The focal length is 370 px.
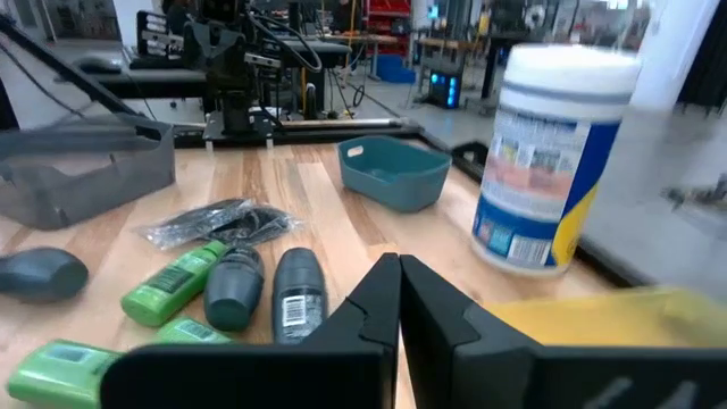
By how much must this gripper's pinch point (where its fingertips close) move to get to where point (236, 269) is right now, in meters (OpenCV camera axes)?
(-0.113, 0.032, 0.190)

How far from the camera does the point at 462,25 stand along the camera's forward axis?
16.273 ft

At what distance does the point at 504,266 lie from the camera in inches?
14.82

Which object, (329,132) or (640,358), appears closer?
(640,358)

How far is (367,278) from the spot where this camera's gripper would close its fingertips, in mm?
24

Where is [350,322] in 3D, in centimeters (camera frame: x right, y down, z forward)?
(-0.2, 2.0, 6.5)

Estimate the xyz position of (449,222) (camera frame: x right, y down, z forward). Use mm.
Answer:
(110, 19, 474)

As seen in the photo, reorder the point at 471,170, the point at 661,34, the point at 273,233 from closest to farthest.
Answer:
the point at 273,233
the point at 471,170
the point at 661,34

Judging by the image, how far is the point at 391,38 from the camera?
17.307 ft

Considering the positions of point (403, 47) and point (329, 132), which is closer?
point (329, 132)

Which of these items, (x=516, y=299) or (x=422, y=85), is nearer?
(x=516, y=299)

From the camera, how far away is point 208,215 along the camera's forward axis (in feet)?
1.344

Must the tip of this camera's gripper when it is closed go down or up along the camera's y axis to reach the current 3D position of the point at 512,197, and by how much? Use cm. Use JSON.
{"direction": "up", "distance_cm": 2.8}

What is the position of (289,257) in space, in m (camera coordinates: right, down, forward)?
(-0.064, 0.043, 0.322)

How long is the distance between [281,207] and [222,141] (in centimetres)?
27.2

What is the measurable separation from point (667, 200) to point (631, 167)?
702mm

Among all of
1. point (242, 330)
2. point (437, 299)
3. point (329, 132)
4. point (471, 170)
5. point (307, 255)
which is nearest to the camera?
point (437, 299)

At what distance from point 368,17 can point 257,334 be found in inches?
224.12

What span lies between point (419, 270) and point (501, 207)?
0.297 metres

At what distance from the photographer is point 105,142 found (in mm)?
547

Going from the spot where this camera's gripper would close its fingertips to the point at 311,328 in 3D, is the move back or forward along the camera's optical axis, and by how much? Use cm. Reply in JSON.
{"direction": "forward", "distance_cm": 15.7}

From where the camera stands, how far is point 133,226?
1.402ft

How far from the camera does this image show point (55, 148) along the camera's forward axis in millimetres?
499

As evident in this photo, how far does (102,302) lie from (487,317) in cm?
35.4

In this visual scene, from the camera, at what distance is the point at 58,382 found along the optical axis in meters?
0.219

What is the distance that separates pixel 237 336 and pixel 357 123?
1.991 feet

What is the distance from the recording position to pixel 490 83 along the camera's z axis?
17.281 ft
